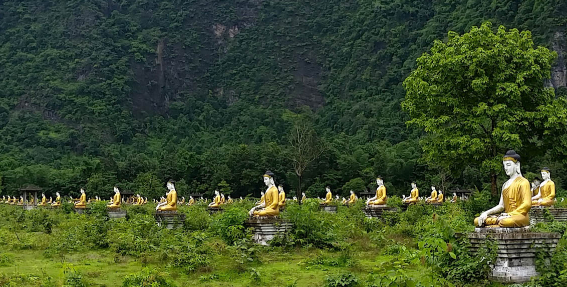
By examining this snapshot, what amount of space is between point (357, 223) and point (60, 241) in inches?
316

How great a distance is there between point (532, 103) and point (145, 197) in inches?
1408

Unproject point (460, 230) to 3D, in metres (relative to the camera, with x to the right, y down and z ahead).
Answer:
(2.75, 1.35, 9.61)

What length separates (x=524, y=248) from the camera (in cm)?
829

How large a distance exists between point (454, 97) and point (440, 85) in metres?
0.73

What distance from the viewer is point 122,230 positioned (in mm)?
15958

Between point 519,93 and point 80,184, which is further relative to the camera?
point 80,184

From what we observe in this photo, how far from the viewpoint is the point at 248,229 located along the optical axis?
13.3 meters

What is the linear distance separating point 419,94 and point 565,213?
267 inches

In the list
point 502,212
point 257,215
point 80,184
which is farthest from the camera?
point 80,184

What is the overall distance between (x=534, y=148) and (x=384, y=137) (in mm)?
51827

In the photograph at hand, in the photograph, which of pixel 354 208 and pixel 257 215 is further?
pixel 354 208

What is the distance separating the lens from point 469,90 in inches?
813

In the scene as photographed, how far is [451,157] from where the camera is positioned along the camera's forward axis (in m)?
20.2

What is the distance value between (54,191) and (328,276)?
186ft

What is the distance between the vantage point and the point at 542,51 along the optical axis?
2052 cm

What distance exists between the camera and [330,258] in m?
11.8

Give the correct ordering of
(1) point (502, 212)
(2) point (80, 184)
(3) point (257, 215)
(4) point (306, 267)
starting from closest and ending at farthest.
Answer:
(1) point (502, 212), (4) point (306, 267), (3) point (257, 215), (2) point (80, 184)

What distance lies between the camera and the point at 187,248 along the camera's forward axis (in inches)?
463

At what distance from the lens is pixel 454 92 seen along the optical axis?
2073cm

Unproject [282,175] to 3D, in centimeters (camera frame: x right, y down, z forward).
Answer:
(-7, 282, 5475)

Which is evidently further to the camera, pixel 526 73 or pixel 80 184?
pixel 80 184

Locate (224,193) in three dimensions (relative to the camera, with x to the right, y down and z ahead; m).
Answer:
(-5.00, 4.24, 52.04)
